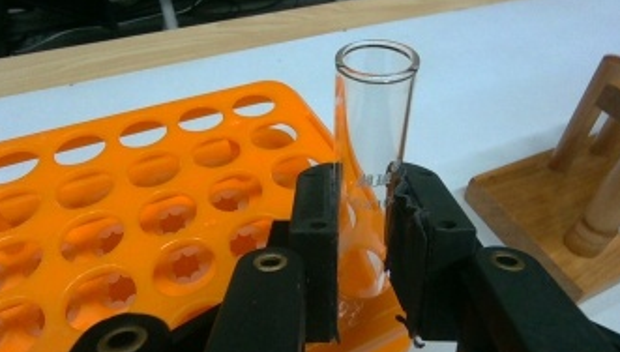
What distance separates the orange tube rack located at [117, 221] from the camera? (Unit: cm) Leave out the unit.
13.0
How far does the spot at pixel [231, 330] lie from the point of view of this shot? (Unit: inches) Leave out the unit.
2.2
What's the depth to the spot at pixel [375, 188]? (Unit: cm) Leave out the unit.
7.9
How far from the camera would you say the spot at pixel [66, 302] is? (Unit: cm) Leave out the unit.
11.0
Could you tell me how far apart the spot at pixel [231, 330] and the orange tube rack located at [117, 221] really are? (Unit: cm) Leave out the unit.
8.9
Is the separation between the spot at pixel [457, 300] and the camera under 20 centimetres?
yep
